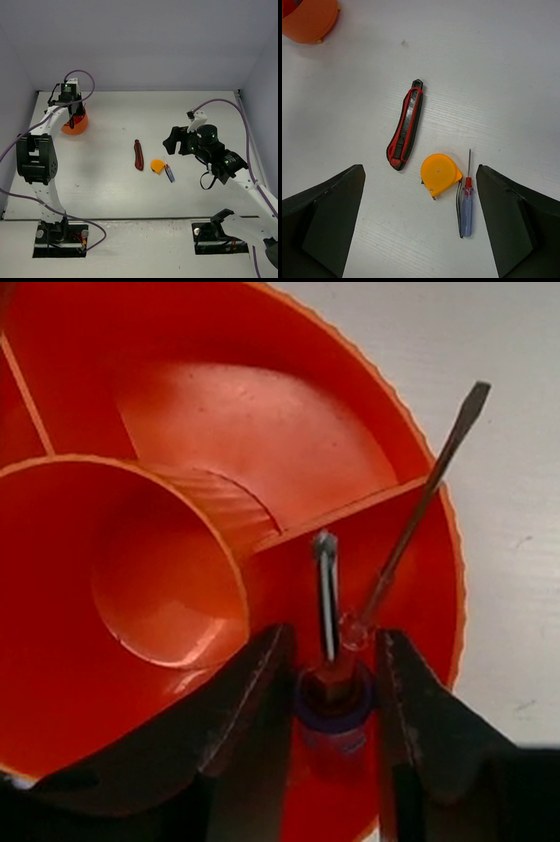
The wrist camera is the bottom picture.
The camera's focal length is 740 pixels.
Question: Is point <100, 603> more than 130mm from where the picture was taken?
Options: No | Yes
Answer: Yes

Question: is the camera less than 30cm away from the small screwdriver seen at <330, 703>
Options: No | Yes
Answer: Yes

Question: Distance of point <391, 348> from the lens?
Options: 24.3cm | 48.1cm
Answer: 24.3cm

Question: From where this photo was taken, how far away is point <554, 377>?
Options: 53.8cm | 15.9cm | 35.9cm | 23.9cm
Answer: 23.9cm

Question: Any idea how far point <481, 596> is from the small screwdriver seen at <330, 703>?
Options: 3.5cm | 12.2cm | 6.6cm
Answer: 12.2cm

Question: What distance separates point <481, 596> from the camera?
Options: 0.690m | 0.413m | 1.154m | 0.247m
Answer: 0.247m

